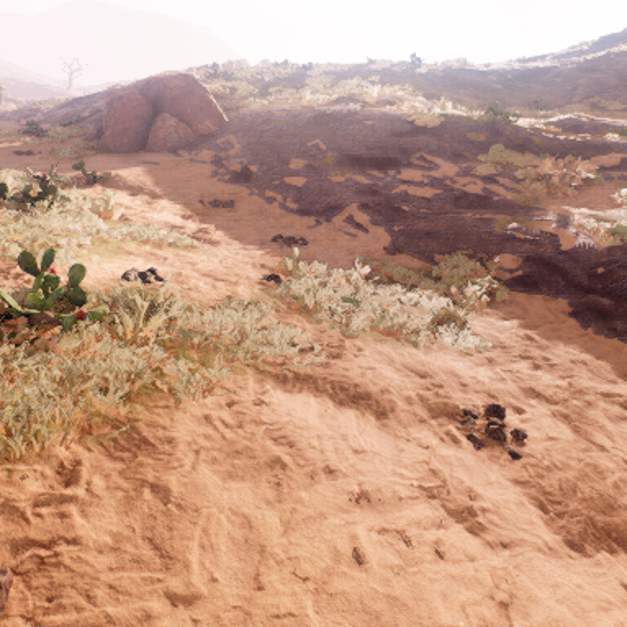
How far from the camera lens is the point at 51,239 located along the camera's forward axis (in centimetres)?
596

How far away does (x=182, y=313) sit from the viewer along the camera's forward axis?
4.67 m

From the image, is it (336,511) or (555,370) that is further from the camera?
(555,370)

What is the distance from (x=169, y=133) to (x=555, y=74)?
60.5 feet

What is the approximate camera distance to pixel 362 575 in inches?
86.8

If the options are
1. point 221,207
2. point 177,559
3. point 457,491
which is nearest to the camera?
point 177,559

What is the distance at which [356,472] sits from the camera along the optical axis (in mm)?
2923

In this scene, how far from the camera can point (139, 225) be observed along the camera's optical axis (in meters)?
7.96

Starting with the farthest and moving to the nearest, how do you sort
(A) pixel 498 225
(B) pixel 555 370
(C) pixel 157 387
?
(A) pixel 498 225, (B) pixel 555 370, (C) pixel 157 387

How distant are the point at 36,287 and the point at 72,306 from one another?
451 millimetres

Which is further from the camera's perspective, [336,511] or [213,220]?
[213,220]

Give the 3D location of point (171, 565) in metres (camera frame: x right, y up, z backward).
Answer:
(-0.52, -0.92, -2.06)

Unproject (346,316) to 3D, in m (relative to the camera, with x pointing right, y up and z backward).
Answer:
(0.34, -0.01, -5.42)

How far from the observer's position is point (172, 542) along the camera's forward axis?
2170 millimetres

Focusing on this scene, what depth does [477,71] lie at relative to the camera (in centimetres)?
2468

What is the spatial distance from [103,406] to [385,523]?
5.22ft

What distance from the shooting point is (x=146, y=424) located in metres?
2.91

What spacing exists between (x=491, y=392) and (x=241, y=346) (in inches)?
80.7

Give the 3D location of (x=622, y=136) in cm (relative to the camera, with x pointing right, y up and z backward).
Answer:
(750, 429, -1209)

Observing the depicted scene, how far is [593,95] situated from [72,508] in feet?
75.9

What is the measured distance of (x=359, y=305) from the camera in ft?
18.6

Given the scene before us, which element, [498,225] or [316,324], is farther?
[498,225]

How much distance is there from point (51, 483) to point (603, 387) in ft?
14.6
